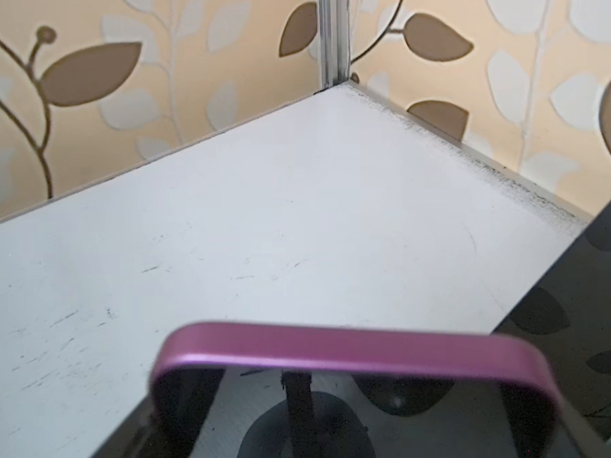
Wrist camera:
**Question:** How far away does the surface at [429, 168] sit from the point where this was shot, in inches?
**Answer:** The camera is 19.5 in from the surface at [429, 168].

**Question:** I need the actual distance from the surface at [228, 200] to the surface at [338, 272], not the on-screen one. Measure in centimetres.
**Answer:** Just about 14.5 cm.

